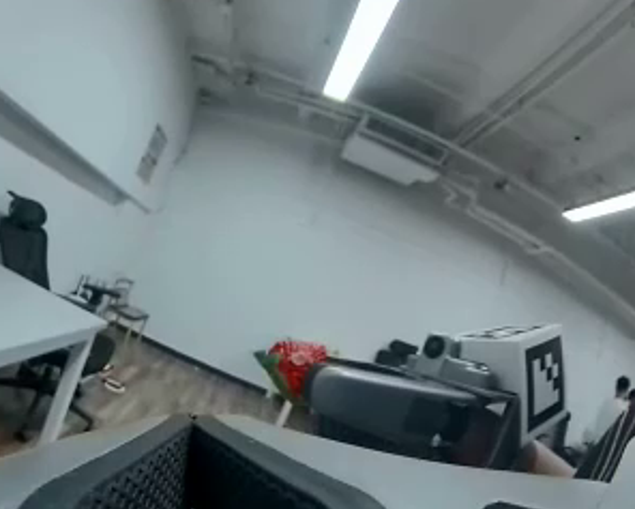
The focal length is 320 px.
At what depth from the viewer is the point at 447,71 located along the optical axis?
2685mm

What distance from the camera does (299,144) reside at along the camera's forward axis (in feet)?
12.345

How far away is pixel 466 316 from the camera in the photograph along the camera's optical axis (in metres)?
4.004

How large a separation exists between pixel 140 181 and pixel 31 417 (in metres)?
2.287

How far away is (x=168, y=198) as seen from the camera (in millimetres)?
3347

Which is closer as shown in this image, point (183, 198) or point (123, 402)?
point (123, 402)

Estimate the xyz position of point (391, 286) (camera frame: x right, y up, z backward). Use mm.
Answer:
(826, -351, -3819)

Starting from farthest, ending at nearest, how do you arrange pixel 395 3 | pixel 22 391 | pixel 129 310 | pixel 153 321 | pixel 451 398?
pixel 153 321 > pixel 129 310 > pixel 395 3 > pixel 22 391 > pixel 451 398

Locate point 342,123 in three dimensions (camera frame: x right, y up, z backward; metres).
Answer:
(0.331, 1.455, -3.688)

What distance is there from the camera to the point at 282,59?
289.9 centimetres

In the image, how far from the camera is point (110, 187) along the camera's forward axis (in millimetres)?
2368

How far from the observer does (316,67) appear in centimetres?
296.1

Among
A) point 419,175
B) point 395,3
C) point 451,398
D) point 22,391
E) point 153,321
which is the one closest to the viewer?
point 451,398

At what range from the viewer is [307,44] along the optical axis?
2.669 m

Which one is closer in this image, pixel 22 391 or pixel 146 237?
pixel 22 391

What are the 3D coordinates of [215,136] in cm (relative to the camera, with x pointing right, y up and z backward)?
(-111.2, 140.1, -355.7)

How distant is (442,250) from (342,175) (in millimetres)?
1453

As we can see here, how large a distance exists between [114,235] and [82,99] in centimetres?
165.7

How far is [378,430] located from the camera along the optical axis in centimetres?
16.9

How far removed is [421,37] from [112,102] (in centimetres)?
236.3

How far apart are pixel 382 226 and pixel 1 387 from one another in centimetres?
379.4

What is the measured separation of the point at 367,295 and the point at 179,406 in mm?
2315

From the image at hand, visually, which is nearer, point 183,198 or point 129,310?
point 129,310
